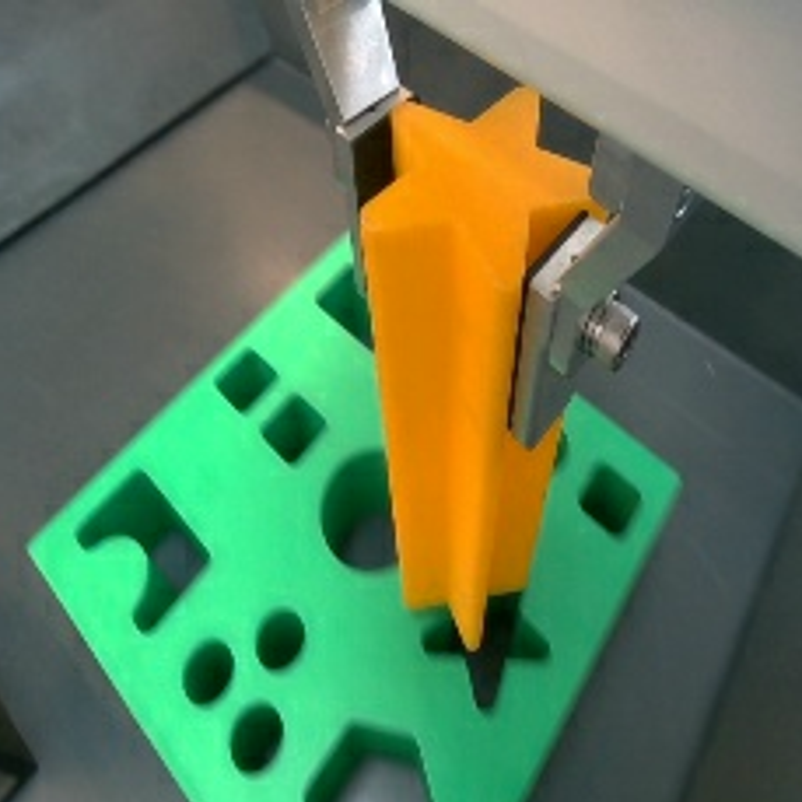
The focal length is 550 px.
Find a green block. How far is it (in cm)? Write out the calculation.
Position in the image: (309, 639)
Edges: (127, 452), (555, 739)
Apparent size = √((555 - 127)² + (739 - 452)²) = 515 px
True size ≈ 23.2 cm
Distance = focal length × true size / apparent size = 550 × 23.2 / 515 = 24.8 cm
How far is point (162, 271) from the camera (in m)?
0.412
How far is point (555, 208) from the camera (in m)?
0.112
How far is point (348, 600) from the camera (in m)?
0.247
